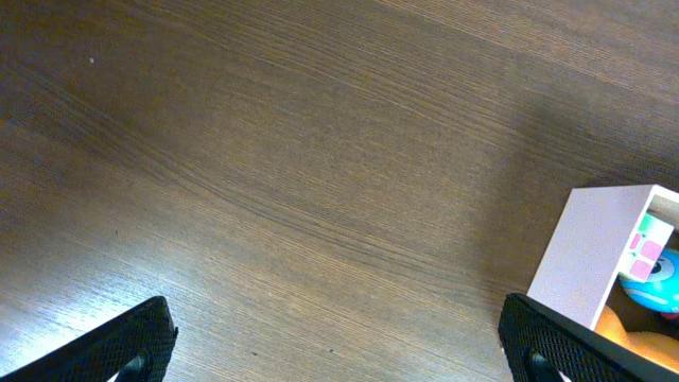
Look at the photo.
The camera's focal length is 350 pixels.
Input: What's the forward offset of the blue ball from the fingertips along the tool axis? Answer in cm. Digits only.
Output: 16.6
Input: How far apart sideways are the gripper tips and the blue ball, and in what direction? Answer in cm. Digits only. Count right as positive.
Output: 28.2
